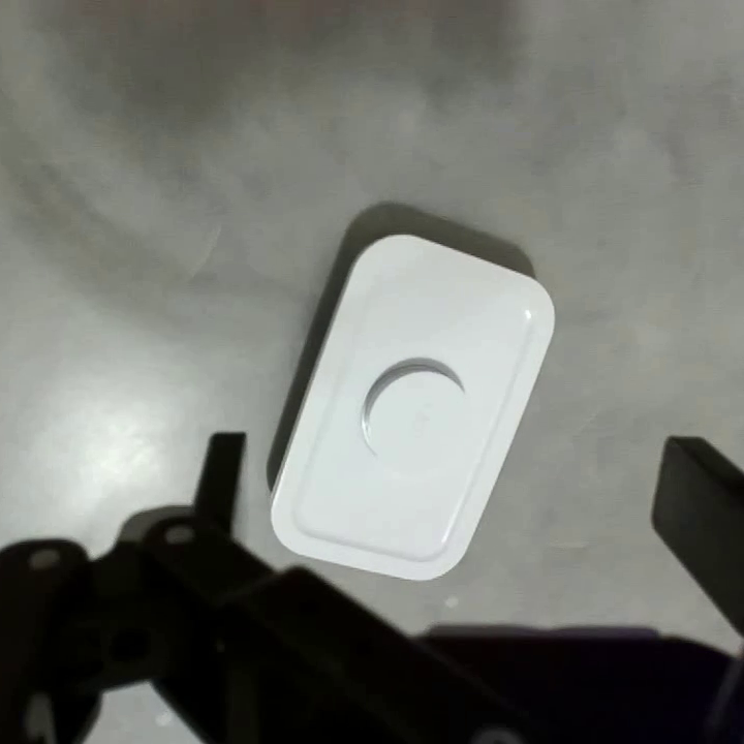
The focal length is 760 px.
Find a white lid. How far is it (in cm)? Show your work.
Location: (437, 337)
Edges: (354, 566), (468, 255)
Span in pixels = √((468 - 354)² + (566 - 255)²) = 331 px
Physical span ≈ 16.0 cm
Distance from the camera = focal length × physical span / span in pixels = 760 × 16.0 / 331 = 36.7 cm
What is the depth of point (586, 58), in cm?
36.8
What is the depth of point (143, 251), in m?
0.350
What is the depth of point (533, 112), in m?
0.369
